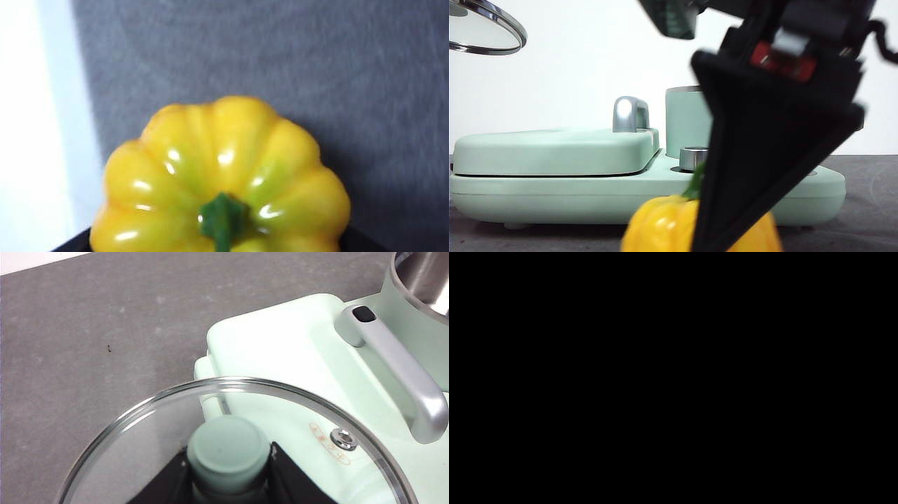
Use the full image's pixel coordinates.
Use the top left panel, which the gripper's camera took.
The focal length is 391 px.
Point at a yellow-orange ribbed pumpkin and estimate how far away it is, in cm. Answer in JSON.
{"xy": [218, 225], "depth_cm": 9.9}
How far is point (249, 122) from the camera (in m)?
0.112
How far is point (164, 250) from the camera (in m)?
0.106
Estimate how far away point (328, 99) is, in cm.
15.9
